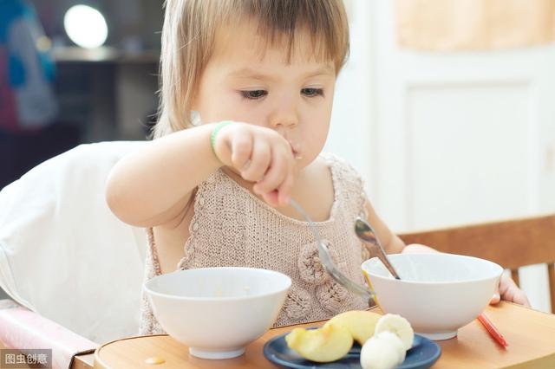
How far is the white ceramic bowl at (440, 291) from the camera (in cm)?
101.3
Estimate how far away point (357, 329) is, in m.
0.979
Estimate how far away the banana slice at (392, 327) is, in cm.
94.7
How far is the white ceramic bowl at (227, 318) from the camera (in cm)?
96.2
